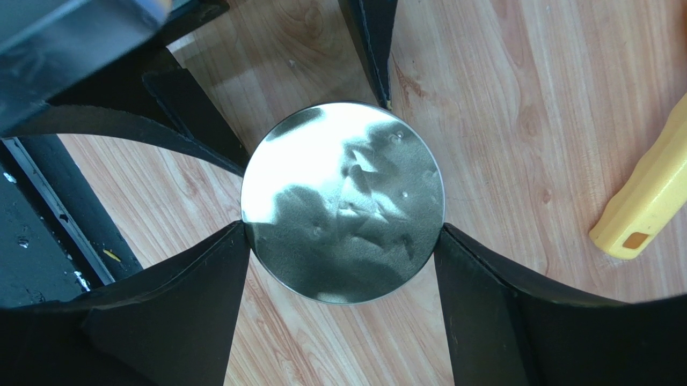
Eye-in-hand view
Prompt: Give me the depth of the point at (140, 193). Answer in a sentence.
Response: The z-distance from the camera to the point at (140, 193) is 21.5 centimetres.

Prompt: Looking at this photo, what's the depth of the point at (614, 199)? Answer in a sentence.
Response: The camera is separated from the point at (614, 199) by 20.9 centimetres.

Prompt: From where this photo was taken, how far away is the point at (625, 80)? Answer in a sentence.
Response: The camera sees the point at (625, 80) at a depth of 19.7 centimetres.

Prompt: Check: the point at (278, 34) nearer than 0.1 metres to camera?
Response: no

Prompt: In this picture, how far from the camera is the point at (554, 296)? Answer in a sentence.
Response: The distance from the camera to the point at (554, 296) is 7.2 centimetres.

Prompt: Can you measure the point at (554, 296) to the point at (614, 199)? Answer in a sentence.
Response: In the real scene, the point at (554, 296) and the point at (614, 199) are separated by 18.5 centimetres, point to point.

